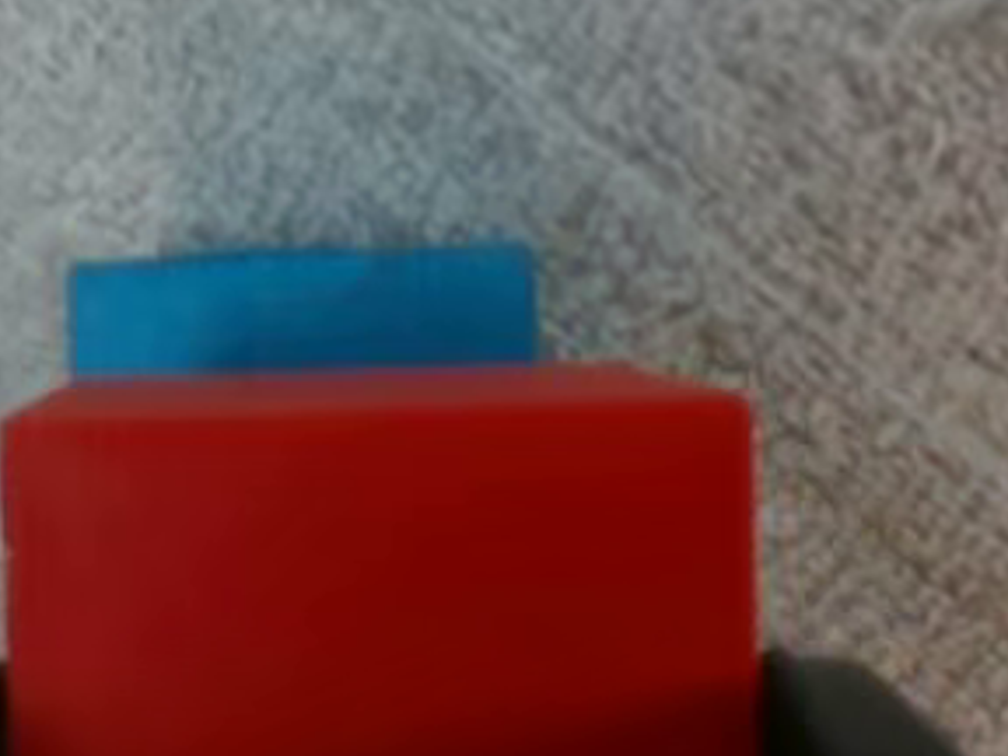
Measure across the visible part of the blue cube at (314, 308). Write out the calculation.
Real size ~ 4.1 cm
Edge pixels: (66, 317), (542, 301)
Apparent size = sqrt((542 - 66)**2 + (317 - 301)**2) = 476 px
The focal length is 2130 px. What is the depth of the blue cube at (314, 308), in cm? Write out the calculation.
Depth = focal length * real size / apparent size = 2130 * 4.1 / 476 = 18.3 cm
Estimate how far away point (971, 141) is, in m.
0.203
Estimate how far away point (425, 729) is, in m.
0.115
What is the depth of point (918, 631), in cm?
20.4
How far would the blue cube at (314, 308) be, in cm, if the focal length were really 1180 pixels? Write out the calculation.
Depth = focal length * real size / apparent size = 1180 * 4.1 / 476 = 10.2 cm
